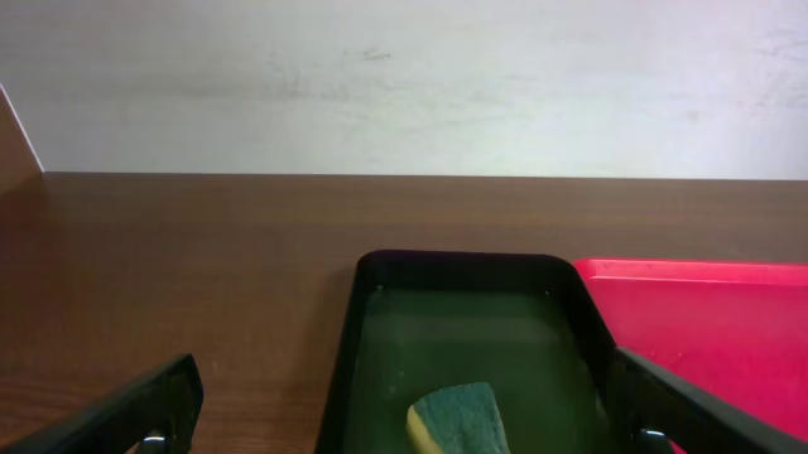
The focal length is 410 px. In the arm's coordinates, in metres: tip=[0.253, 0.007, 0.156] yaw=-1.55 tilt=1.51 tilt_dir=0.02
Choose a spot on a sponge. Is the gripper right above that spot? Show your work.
Sponge: pixel (461, 418)
Spot straight below the gripper: below the picture
Offset right in the picture ≈ 0.036 m
Offset up in the picture ≈ 0.086 m
Picture right, in the arm's axes = (cos(yaw), sin(yaw)) = (cos(-1.55), sin(-1.55)) = (0.021, -1.000)
Picture up, in the arm's axes = (-sin(yaw), cos(yaw)) = (1.000, 0.021)
Move = offset right × picture right + offset up × picture up = 0.036 × (0.021, -1.000) + 0.086 × (1.000, 0.021) = (0.087, -0.034) m
New position = tip + move = (0.253, 0.007) + (0.087, -0.034) = (0.340, -0.027) m
Distance to move = √(0.087² + (-0.034)²) = 0.093 m
Lined up (within 0.02 m)? 0.093 ≥ 0.02, so no
